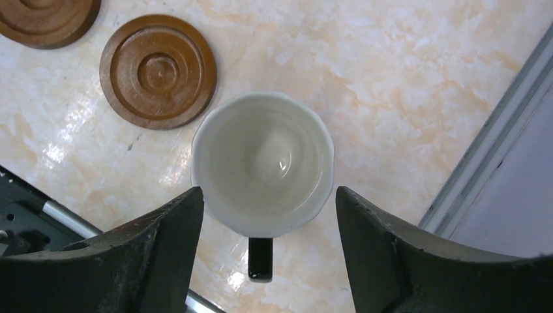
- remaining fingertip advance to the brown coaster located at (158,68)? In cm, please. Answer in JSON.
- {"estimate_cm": 16}
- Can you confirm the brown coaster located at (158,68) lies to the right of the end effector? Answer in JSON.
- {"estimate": false}
